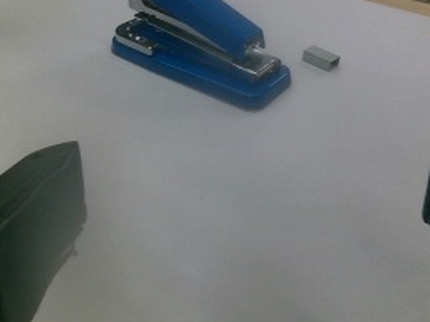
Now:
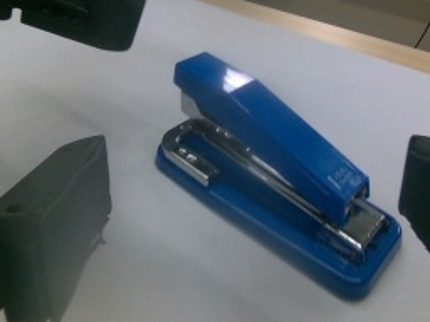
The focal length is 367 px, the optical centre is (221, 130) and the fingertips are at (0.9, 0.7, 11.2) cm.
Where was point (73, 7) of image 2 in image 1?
out of view
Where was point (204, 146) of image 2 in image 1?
[149, 30]
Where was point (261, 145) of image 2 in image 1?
[183, 11]
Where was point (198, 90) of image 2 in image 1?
out of view
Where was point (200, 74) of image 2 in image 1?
out of view
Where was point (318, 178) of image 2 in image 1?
[222, 25]
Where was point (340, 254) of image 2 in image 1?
[243, 81]
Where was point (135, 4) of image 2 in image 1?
out of view
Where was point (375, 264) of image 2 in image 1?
[268, 87]
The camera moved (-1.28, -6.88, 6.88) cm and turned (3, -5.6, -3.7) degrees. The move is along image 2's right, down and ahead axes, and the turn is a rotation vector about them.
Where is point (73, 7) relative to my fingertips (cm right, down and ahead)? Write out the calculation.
In image 1: out of view, so can't triangulate
Estimated depth ≈ 12.3 cm
Right of the camera = (x - centre x) × depth / focal length = (73 - 221) × 12.3 / 367 = -5.0 cm
Down from the camera = (y - centre y) × depth / focal length = (7 - 130) × 12.3 / 367 = -4.1 cm
Offset = (right, down, depth) - fingertips = (-5.0, -4.1, 12.3) - (0.9, 0.7, 11.2) = (-5.9, -4.8, 1.1) cm
Is that point where the fingertips would close? no
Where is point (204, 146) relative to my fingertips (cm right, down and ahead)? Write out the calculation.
In image 1: (149, 30)
Lens distortion: small
Corrected for the turn = (149, 30) rotated by (-3, 5.6, 3.7) degrees = (192, 48)
Shift in y = 48 - 146 = -98 px
Pixels from centre = 48 - 130 = -82 px
Depth = (focal length × move down - pixels from centre × move ahead) / shift = (367 × (-6.88) - (-82) × 6.88) / (-98) = (-2524.96 - (-564.16)) / (-98) = -1960.8 / (-98) = 20.0 cm
Right of the camera = (x - centre x) × depth / focal length = (204 - 221) × 20.0 / 367 = -0.9 cm
Down from the camera = (y - centre y) × depth / focal length = (146 - 130) × 20.0 / 367 = 0.9 cm
Offset = (right, down, depth) - fingertips = (-0.9, 0.9, 20.0) - (0.9, 0.7, 11.2) = (-1.8, 0.2, 8.8) cm
Is that point where the fingertips would close? no
